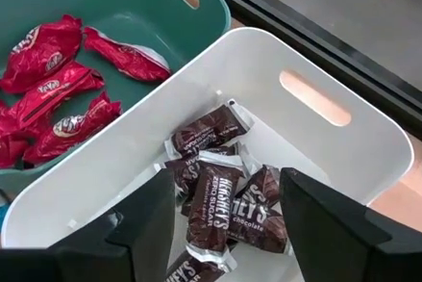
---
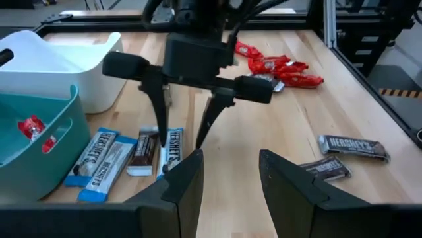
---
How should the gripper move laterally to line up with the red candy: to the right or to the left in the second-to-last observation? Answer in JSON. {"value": "left"}
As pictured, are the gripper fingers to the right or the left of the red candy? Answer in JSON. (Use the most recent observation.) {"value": "right"}
